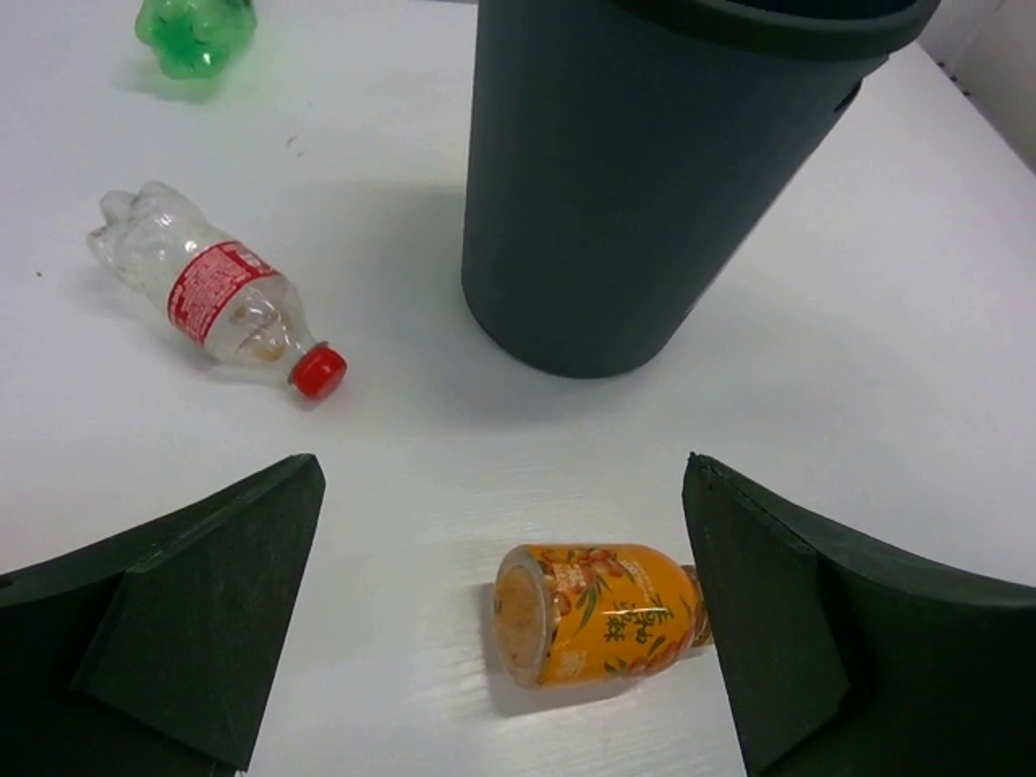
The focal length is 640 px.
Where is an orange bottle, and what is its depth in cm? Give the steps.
Pixel: (585, 614)
Opposite edges: (599, 545), (603, 679)
Span in pixels = √((603 − 599)² + (679 − 545)²) = 134 px
Real span ≈ 5.8 cm
Distance from the camera = focal length × real span ÷ span in pixels = 640 × 5.8 ÷ 134 = 27.7 cm
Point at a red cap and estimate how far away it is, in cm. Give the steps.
Pixel: (321, 368)
Opposite edges: (300, 391), (337, 354)
Span in pixels = √((337 − 300)² + (391 − 354)²) = 52 px
Real span ≈ 2.9 cm
Distance from the camera = focal length × real span ÷ span in pixels = 640 × 2.9 ÷ 52 = 35.7 cm
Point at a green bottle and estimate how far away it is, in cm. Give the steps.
Pixel: (196, 36)
Opposite edges: (140, 39), (250, 39)
Span in pixels = 250 − 140 = 110 px
Real span ≈ 8.1 cm
Distance from the camera = focal length × real span ÷ span in pixels = 640 × 8.1 ÷ 110 = 47.1 cm
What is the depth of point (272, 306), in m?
0.351
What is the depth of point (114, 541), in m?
0.092
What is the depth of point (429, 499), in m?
0.350
